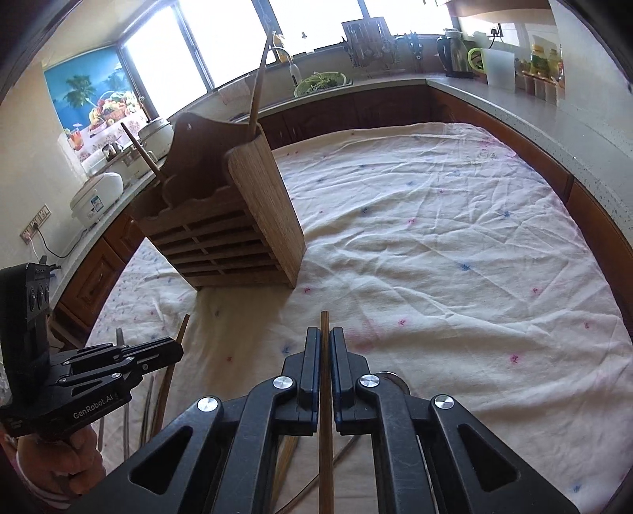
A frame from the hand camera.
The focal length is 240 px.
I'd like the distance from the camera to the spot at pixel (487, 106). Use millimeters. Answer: approx. 375 mm
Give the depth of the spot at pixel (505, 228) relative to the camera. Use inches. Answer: approx. 7.8 in
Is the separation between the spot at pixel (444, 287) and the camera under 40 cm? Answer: yes
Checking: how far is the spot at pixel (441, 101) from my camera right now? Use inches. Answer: approx. 27.3 in
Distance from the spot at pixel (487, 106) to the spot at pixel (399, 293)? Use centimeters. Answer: approx. 55.6 cm
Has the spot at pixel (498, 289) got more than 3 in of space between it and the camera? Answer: yes
